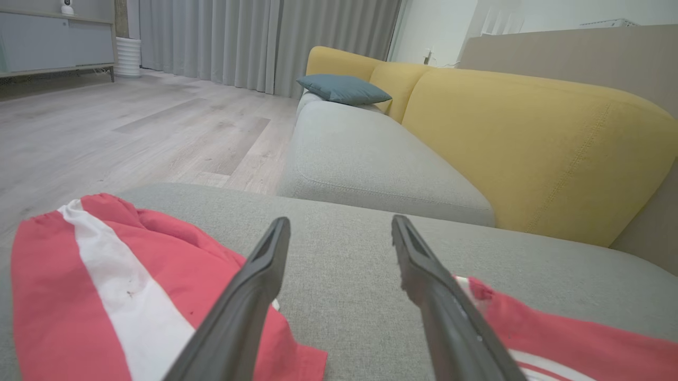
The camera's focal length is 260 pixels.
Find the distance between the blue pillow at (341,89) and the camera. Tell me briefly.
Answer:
Around 61.1 in.
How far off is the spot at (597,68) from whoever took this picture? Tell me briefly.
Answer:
About 31.3 in from the camera.
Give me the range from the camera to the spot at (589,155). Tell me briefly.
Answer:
I'd estimate 21.2 in.
